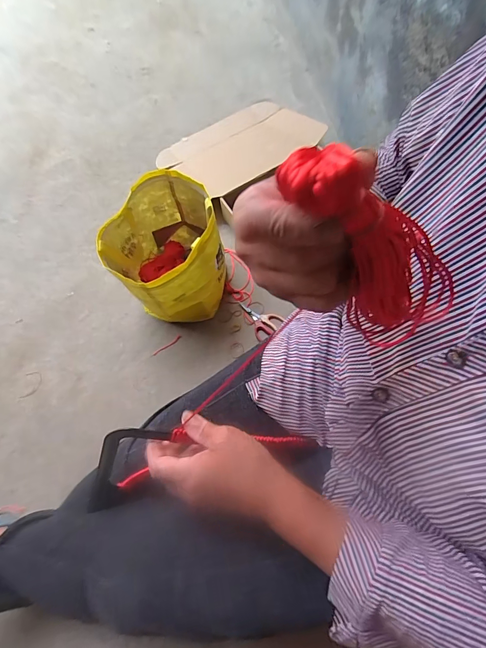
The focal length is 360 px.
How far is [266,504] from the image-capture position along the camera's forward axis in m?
0.312

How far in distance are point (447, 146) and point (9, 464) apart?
3.086 feet

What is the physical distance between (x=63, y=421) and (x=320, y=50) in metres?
1.194

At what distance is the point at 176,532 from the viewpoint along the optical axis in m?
0.373

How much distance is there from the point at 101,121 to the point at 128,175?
0.221 metres

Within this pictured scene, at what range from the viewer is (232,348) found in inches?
33.63

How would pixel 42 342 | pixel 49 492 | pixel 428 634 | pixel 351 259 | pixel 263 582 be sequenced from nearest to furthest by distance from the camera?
pixel 351 259
pixel 428 634
pixel 263 582
pixel 49 492
pixel 42 342

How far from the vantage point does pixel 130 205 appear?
75.0cm

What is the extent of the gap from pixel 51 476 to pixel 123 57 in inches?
50.37

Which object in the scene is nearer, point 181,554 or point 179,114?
point 181,554

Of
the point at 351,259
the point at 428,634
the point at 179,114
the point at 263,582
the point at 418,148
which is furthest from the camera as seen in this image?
the point at 179,114

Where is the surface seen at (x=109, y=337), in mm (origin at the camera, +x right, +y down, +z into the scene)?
(-333, 34, 886)

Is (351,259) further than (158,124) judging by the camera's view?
No

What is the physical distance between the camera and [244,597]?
34.6 cm

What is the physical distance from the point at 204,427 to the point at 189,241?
68.5 centimetres

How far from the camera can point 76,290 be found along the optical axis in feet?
3.038

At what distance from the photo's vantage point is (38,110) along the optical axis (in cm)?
116.7

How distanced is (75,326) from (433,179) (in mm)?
840

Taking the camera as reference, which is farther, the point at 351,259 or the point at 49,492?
the point at 49,492

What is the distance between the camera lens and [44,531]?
1.655 ft

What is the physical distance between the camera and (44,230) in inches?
39.85

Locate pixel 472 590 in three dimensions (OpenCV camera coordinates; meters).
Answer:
(0.176, 0.204, 0.272)

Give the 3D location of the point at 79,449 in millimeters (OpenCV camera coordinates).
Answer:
(-358, 274, 777)
